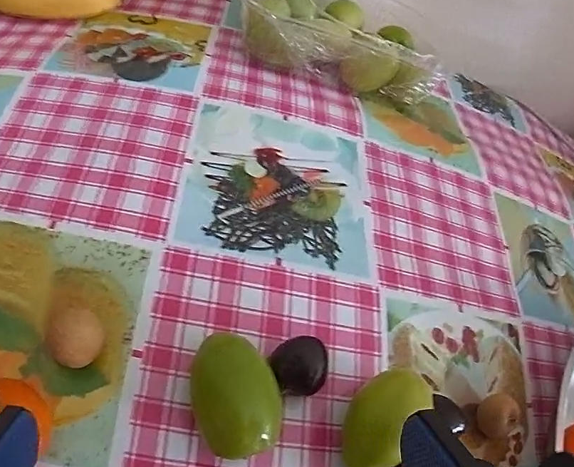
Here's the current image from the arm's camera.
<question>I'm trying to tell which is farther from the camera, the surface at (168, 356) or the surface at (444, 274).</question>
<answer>I'd go with the surface at (444, 274).</answer>
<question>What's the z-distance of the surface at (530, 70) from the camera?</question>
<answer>46.1 cm from the camera.</answer>
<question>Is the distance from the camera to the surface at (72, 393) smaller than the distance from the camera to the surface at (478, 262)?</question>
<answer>Yes.</answer>
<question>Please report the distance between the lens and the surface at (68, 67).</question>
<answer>Close to 27.3 cm.</answer>
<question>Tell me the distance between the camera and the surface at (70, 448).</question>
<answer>That's 14.8 cm.</answer>
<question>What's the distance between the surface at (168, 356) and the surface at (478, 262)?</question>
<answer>Best guess: 22.1 cm.</answer>
